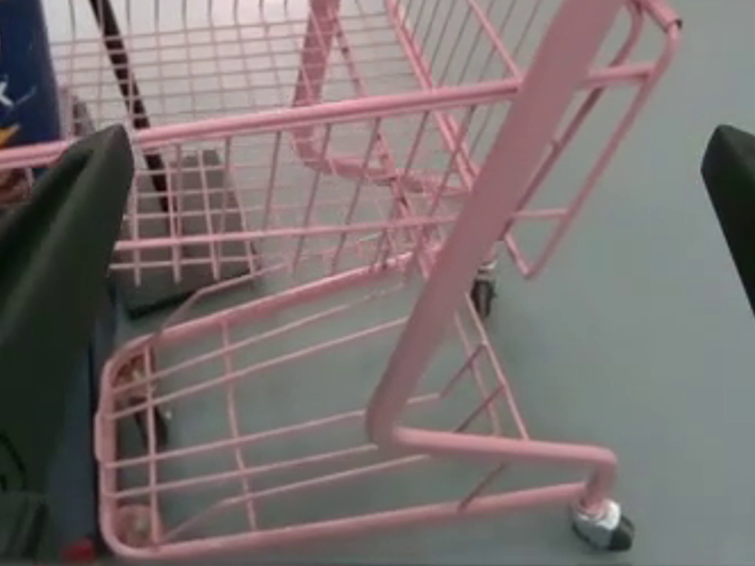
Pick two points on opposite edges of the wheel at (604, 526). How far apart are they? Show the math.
True span ~ 7.6 cm
Edge pixels: (574, 526), (633, 526)
Span in pixels = 633 - 574 = 59 px
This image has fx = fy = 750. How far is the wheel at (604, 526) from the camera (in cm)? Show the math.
Distance = focal length * true span / span in pixels = 750 * 7.6 / 59 = 96.6 cm
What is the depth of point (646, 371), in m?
1.11
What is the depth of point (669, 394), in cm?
108.2
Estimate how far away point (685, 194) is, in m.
1.32
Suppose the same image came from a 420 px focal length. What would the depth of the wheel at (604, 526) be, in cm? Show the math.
Distance = focal length * true span / span in pixels = 420 * 7.6 / 59 = 54.1 cm
